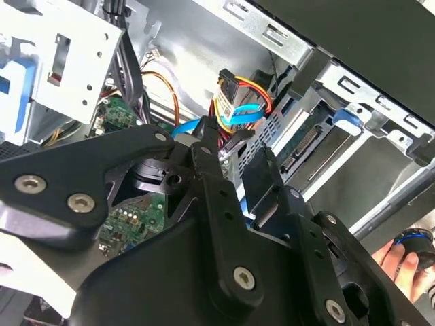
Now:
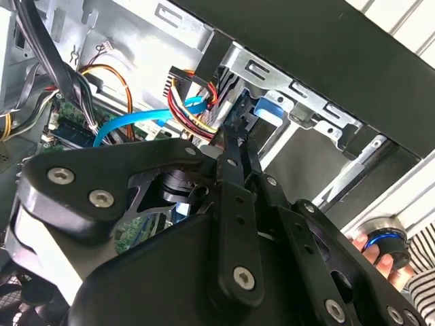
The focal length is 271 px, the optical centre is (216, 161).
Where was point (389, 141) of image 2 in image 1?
out of view
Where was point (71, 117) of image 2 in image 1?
[115, 122]
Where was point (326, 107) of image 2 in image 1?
[406, 118]
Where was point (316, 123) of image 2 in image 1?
[385, 132]
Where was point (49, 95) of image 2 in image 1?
[99, 101]
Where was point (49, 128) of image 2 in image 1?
[97, 132]
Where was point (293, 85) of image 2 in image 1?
[380, 98]
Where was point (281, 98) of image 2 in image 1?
[360, 110]
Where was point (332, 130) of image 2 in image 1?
[403, 138]
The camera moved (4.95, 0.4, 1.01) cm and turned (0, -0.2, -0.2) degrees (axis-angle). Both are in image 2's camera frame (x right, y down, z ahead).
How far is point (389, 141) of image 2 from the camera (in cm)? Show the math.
Match in image 1: out of view, so can't triangulate
Depth ~ 14.6 cm
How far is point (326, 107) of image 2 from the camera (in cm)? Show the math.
Match in image 1: (406, 118)
Lens distortion: small
With the camera's turn undone = (406, 118) rotated by (0, 0.2, 0.2) degrees = (408, 119)
Parallax in x = 408 - 326 = 82 px
Pixels from centre = 408 - 216 = 192 px
Depth = (focal length * move right - pixels from centre * move ahead) / parallax = (271 * 4.95 - 192 * 1.01) / 82 = (1341.45 - 193.92) / 82 = 1147.53 / 82 = 14.0 cm
